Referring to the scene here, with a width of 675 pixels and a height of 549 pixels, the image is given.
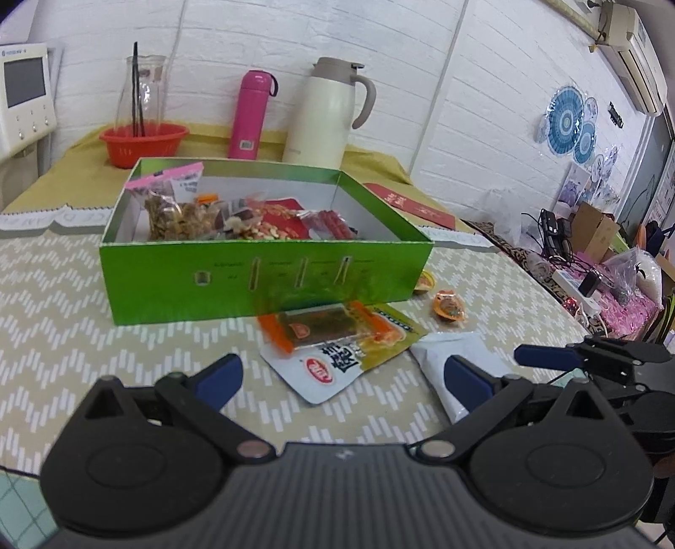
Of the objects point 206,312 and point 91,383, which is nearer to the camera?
point 91,383

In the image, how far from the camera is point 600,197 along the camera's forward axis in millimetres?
1333

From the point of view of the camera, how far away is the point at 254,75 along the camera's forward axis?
0.51m

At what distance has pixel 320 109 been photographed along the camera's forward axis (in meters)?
0.57

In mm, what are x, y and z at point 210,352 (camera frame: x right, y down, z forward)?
(-96, 50, 200)

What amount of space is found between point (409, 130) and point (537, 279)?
1.783ft

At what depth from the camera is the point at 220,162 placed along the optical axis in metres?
0.34

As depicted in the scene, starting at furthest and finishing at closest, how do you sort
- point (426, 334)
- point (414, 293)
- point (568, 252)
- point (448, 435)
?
point (568, 252) → point (414, 293) → point (426, 334) → point (448, 435)

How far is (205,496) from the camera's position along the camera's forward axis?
42 mm

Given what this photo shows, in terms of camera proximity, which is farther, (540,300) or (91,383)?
(540,300)

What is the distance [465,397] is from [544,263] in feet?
2.98

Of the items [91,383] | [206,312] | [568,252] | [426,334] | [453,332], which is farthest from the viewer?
[568,252]

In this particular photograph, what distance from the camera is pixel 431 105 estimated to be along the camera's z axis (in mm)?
752

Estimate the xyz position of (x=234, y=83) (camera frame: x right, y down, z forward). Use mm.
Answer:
(-248, -430, 555)

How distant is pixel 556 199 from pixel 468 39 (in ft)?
2.92

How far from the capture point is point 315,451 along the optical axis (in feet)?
0.19

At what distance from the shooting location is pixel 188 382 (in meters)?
0.09

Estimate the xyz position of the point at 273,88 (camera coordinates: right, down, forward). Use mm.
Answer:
(-163, -417, 577)

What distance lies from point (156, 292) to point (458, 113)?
90.5cm

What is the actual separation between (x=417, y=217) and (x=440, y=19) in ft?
1.92

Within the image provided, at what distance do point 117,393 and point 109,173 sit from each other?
52.1 cm

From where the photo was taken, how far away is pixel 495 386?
0.10 m

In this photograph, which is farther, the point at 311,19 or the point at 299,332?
the point at 311,19
